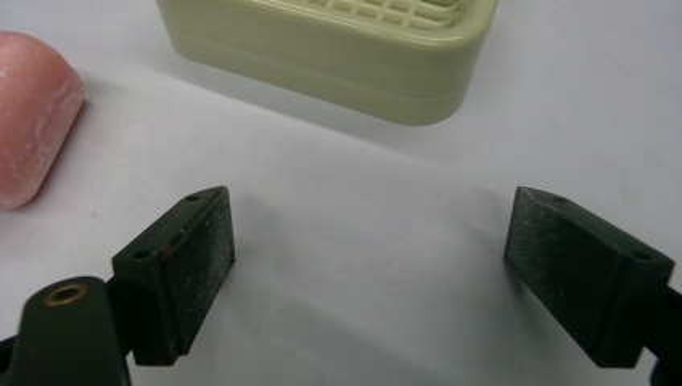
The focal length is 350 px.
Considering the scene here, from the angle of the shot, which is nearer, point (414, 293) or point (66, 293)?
point (66, 293)

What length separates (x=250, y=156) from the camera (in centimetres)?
11.8

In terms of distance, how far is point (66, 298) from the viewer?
6.0cm

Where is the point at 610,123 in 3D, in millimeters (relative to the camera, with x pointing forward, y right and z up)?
(126, 99, 26)

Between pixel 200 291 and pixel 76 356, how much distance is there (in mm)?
27

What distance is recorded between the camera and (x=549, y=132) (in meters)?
0.12

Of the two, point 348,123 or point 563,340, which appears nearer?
point 563,340

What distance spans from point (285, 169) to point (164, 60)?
0.07 metres

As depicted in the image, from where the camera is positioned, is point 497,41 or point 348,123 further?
point 497,41

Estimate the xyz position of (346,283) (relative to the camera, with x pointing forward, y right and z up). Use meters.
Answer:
(0.099, 0.002, -0.025)

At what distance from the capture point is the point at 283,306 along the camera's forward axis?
0.10m

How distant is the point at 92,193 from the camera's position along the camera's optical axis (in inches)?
4.38

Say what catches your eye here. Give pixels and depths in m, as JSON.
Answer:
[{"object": "soap", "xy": [28, 113], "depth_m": 0.101}, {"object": "dish", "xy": [338, 49], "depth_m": 0.108}]

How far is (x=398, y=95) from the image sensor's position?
11.4cm

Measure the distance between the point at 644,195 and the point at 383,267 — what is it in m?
0.09

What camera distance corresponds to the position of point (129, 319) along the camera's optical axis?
0.203 ft

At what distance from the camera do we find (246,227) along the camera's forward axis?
10.6 centimetres
